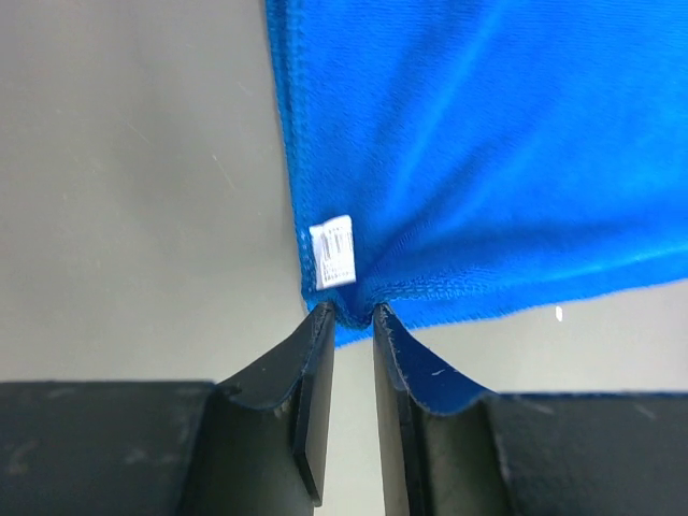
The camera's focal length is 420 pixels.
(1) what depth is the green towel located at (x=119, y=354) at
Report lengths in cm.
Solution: Not visible.
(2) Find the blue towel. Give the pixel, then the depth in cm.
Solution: (x=484, y=151), 17.4cm
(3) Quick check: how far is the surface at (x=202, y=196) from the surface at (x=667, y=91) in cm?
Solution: 20.4
